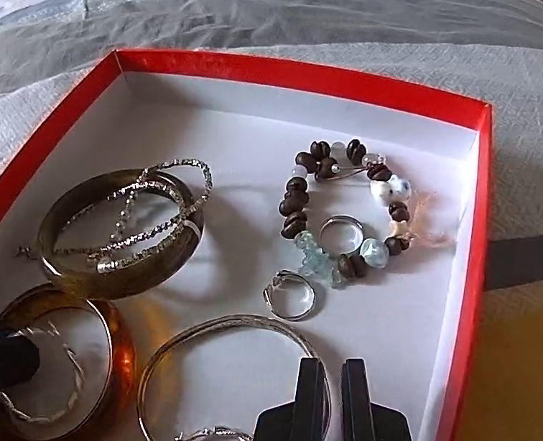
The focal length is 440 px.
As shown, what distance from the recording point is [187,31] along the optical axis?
1.040 ft

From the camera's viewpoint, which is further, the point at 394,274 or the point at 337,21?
the point at 337,21

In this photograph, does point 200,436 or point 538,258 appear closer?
point 200,436

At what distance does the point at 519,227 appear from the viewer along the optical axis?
18.2cm

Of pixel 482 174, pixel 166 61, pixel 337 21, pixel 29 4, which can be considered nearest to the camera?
pixel 482 174

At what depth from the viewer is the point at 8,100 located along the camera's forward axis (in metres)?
0.290

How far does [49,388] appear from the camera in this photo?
0.154 meters

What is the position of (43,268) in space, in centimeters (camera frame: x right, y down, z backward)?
(-9.7, 1.8, -16.9)

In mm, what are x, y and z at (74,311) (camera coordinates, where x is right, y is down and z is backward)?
(-86, 37, -175)

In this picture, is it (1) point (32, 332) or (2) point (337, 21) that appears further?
(2) point (337, 21)

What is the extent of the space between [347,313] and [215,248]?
0.063m

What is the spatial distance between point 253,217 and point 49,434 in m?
0.126

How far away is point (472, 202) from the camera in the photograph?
0.552 feet

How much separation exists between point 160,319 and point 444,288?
0.114 meters

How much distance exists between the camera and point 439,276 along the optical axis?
0.169 metres

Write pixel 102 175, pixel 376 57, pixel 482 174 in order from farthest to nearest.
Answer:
pixel 376 57 → pixel 102 175 → pixel 482 174

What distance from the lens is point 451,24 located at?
32.3cm

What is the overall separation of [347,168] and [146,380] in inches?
5.04

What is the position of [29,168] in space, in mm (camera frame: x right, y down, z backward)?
(-121, -28, -197)

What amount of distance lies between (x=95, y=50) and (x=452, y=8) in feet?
1.011

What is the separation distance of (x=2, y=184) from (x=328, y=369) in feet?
0.554

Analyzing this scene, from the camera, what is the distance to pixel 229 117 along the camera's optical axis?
23.6cm

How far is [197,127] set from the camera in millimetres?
234
